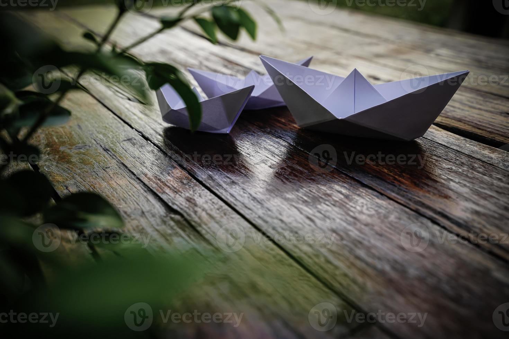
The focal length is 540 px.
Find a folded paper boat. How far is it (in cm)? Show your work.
Position in the image: (362, 101)
Edges: (280, 93), (443, 109)
Size in pixels = √((443 - 280)² + (109 - 93)²) = 164 px
True size ≈ 17.8 cm
Depth = focal length × true size / size in pixels = 540 × 17.8 / 164 = 58.6 cm
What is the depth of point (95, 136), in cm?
62.2
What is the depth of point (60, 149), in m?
0.586
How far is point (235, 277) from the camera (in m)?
0.404
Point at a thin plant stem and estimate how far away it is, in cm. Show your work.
Position in the image: (75, 81)
Edges: (24, 141), (123, 11)
Size in pixels = √((123 - 24)² + (141 - 11)²) = 163 px
True size ≈ 10.7 cm
Depth = focal length × true size / size in pixels = 540 × 10.7 / 163 = 35.4 cm
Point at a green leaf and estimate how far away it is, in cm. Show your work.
Position in the image: (83, 212)
Edges: (45, 211), (119, 214)
Size in pixels = √((119 - 45)² + (214 - 211)²) = 74 px
True size ≈ 4.9 cm
Depth = focal length × true size / size in pixels = 540 × 4.9 / 74 = 35.8 cm
